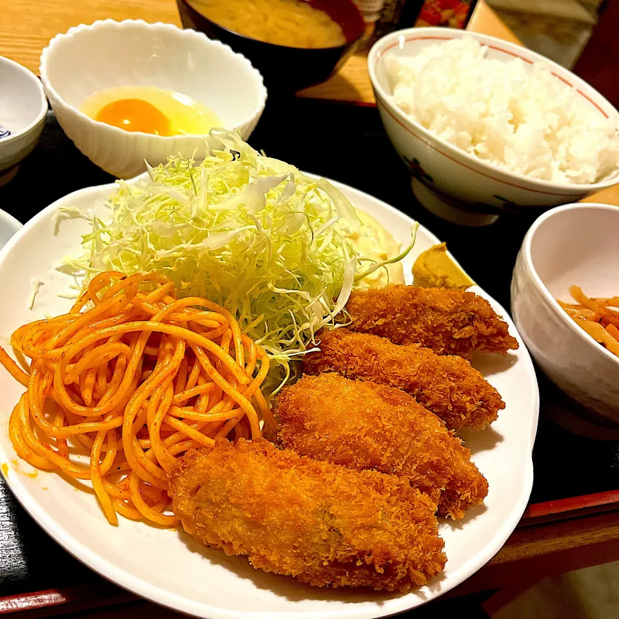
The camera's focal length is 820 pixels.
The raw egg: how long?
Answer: 7.4cm.
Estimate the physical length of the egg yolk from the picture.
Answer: 3.7cm.
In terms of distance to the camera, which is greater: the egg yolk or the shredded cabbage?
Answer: The egg yolk.
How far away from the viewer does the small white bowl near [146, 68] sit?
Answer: 44.9cm.
